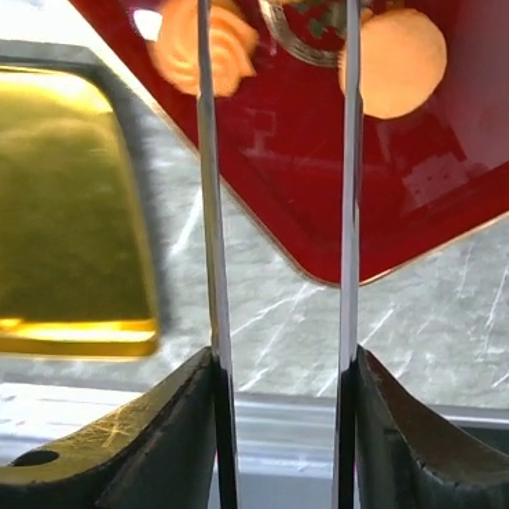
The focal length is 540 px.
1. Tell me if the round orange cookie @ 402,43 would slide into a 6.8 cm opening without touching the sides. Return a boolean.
true
